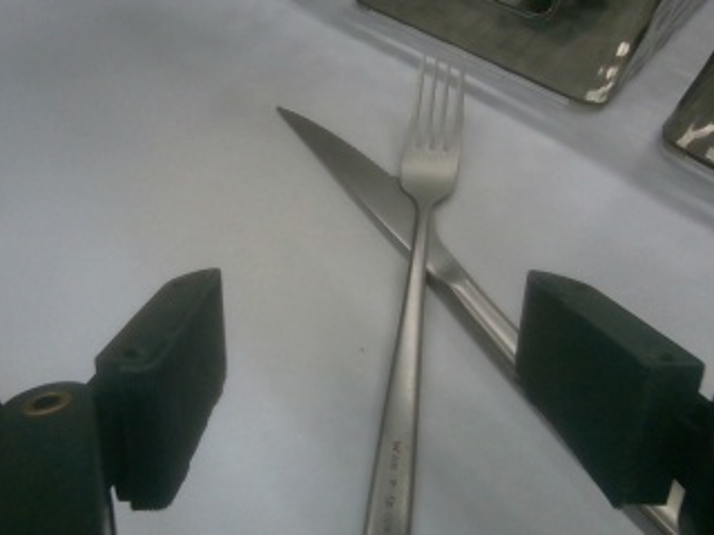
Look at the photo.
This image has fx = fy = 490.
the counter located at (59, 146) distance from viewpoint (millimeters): 229
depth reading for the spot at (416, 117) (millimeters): 225
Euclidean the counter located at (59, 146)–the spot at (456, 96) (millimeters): 194
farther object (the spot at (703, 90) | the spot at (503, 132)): spot at (503, 132)
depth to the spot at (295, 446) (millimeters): 155
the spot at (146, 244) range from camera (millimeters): 197
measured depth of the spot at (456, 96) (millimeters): 231
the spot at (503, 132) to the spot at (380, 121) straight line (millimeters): 55
